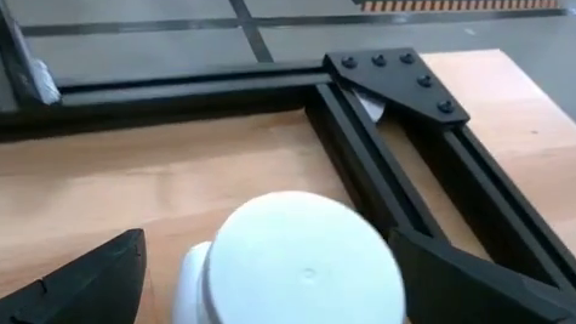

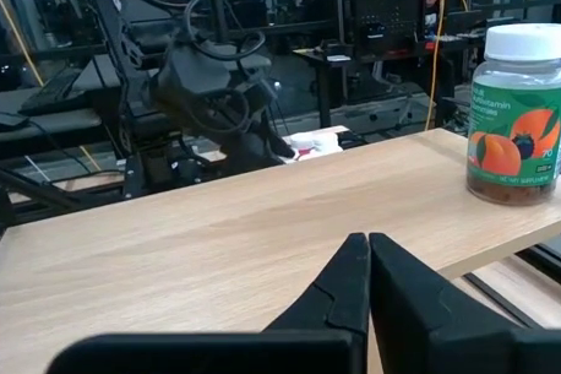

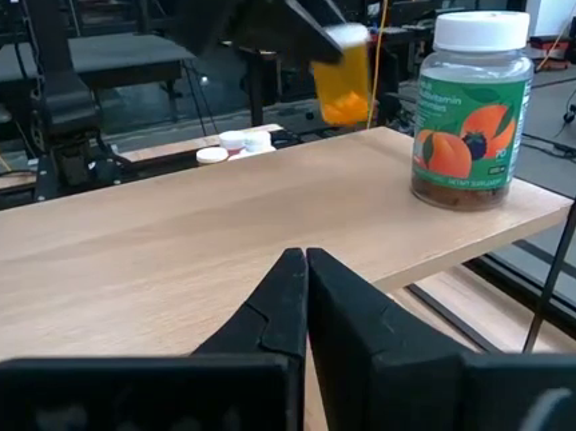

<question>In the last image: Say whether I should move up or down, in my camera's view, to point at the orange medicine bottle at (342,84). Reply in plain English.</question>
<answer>Nudge it up.</answer>
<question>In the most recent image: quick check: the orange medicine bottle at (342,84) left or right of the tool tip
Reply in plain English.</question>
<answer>Right, I think.</answer>
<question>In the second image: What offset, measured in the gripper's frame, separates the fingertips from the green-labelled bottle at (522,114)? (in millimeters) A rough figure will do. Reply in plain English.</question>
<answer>Move 109 millimeters right, 5 millimeters up and 159 millimeters forward.</answer>
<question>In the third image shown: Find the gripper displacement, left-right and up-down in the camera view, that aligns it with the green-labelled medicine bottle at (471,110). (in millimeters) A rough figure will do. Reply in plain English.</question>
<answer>You'd go 107 millimeters right and 11 millimeters up.</answer>
